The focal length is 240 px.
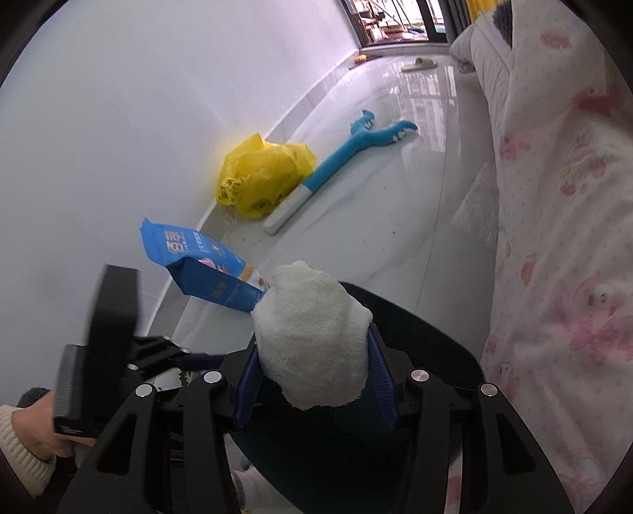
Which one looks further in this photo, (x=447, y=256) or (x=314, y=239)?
(x=314, y=239)

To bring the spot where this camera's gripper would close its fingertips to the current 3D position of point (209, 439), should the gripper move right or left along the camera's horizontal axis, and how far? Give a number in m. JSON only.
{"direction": "left", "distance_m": 0.029}

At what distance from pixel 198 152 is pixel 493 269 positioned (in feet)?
2.99

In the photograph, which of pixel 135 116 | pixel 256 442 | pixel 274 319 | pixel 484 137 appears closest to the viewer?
pixel 274 319

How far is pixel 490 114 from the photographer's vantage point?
0.35 metres

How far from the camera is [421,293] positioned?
482 millimetres

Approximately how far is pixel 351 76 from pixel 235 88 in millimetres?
928

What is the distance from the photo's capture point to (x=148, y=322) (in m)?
0.67

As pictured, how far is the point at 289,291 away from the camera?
10.6 cm

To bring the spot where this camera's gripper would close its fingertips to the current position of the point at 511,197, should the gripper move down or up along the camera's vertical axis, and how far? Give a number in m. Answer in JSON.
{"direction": "up", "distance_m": 0.102}

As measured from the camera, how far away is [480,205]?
504 millimetres

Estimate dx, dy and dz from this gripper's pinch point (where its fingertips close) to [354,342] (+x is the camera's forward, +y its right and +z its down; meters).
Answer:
(-0.022, 0.017, -0.001)

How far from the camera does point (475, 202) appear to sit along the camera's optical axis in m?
0.51

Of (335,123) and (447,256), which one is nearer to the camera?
(447,256)

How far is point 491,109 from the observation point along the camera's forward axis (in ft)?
1.11

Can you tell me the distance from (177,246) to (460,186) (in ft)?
2.36

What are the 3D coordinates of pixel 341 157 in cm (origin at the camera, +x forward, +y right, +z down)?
(75.1, 8.3, -36.5)

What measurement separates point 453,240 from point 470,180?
0.22 m

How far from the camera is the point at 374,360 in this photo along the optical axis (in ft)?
0.31

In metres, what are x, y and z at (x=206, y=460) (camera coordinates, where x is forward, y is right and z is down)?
(0.040, -0.026, 0.047)

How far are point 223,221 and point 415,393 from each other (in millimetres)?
868

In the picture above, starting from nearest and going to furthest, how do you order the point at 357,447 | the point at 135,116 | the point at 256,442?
the point at 256,442
the point at 357,447
the point at 135,116

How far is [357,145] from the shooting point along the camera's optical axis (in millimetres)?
754

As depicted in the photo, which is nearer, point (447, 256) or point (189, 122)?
point (447, 256)

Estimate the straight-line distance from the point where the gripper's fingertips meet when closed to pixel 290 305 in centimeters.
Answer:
3.5

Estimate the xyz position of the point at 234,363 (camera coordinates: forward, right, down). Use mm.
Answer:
(87, -33, 39)

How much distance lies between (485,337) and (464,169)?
0.47m
